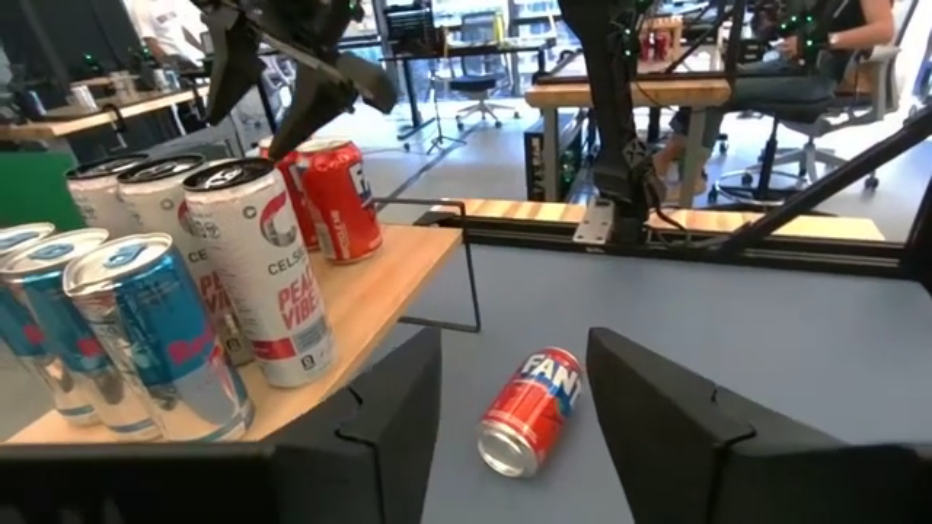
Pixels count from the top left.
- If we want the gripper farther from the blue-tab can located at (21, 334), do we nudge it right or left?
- right
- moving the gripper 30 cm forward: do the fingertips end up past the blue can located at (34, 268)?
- yes
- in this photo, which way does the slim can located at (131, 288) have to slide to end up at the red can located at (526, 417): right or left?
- right
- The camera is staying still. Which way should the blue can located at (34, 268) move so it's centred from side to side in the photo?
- right
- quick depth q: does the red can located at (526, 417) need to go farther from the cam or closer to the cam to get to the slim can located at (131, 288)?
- closer
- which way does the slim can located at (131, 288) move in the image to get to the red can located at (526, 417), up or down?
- down
